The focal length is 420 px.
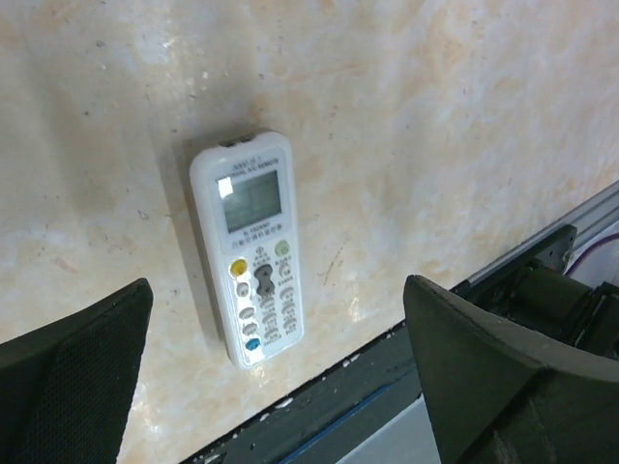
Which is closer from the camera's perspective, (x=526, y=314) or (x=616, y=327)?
(x=616, y=327)

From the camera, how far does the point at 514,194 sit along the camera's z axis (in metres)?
0.387

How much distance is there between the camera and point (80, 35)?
142mm

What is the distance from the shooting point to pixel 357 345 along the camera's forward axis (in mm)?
336

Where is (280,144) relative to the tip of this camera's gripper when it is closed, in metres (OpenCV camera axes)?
(-0.003, -0.059, 0.040)

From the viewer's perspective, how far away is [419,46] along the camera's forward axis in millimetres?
244

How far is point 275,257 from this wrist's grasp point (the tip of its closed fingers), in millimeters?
64

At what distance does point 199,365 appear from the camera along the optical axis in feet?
0.797

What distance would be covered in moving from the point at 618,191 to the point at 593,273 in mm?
131

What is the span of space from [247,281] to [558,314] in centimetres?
32.7

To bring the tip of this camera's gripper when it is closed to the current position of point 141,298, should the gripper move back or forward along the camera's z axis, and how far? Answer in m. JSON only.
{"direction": "back", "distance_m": 0.018}

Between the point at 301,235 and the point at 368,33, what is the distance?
115 millimetres

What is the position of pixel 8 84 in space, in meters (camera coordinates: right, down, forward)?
(-0.103, -0.051, 0.135)

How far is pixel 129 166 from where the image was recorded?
0.172 meters

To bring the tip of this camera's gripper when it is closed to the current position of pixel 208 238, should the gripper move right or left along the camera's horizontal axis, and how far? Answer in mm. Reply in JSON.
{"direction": "left", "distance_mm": 35}

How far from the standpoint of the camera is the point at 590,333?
0.373m

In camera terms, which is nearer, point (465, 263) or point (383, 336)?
point (383, 336)

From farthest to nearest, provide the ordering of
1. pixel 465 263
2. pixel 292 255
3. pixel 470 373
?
pixel 465 263, pixel 292 255, pixel 470 373

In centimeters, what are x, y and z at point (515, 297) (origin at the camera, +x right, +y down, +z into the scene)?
(20.5, 6.5, 43.1)

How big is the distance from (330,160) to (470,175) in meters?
0.146

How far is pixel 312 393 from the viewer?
324 millimetres

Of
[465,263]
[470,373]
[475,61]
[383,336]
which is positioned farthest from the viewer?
[465,263]

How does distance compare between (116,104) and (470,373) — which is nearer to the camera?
(470,373)

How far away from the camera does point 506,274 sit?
42.3 cm

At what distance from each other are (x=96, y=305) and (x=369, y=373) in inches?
11.52

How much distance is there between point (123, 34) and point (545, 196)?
412 mm

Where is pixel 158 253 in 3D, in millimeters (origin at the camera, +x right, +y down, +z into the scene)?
(-73, 11, 196)
